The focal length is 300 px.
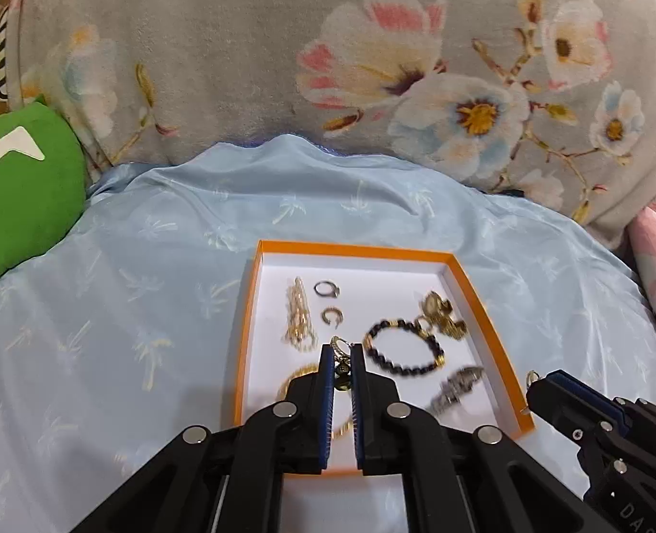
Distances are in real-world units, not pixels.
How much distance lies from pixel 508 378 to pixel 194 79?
1.586 feet

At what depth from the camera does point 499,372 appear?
0.681 ft

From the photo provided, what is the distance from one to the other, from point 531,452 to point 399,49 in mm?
450

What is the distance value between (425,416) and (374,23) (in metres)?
0.385

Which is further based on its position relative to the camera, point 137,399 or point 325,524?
point 137,399

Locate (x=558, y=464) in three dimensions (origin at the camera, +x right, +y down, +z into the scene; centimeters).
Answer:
(19.4, 16.7, 14.8)

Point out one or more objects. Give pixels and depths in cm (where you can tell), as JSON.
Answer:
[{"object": "orange tray", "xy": [242, 343], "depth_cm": 19.4}, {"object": "dark charm", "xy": [340, 371]}]

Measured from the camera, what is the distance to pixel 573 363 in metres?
0.231

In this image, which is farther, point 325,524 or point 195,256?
point 195,256

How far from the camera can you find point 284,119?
0.373m

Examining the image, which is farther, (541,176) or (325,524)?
(541,176)

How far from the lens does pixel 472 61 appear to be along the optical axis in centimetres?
28.7

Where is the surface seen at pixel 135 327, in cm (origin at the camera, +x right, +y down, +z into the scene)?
(-16.7, 5.1, 21.2)

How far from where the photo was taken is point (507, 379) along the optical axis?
0.196 m

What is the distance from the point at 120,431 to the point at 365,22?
0.462m

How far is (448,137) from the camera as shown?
1.260 feet

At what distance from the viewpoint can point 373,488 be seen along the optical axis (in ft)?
0.483

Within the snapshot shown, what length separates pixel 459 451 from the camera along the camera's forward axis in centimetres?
6.0
